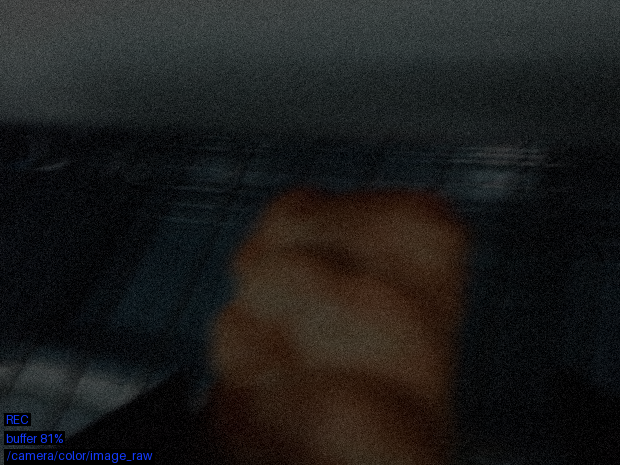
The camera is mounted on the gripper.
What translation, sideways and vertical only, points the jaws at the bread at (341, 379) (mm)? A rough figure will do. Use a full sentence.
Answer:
Centering the claw on the bread at (341, 379) means moving it 7 mm left and 7 mm up.
